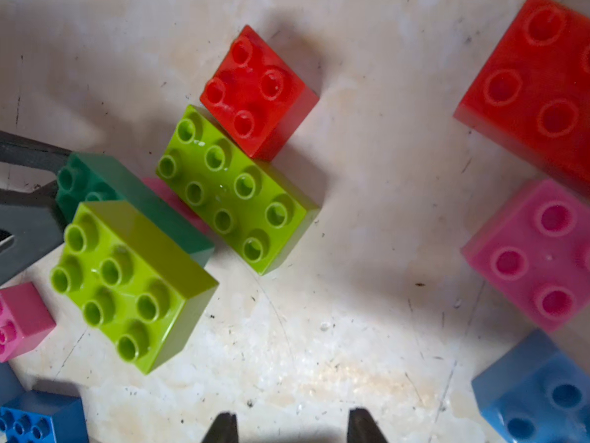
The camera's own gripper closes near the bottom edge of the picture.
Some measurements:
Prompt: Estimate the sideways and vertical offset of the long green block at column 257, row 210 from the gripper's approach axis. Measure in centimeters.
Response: left: 1.3 cm and up: 4.3 cm

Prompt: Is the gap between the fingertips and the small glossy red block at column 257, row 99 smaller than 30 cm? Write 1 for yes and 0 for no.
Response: 1

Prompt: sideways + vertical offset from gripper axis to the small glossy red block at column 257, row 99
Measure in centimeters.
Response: left: 1.2 cm and up: 7.9 cm

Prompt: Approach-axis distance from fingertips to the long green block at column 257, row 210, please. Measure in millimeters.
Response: ~59 mm

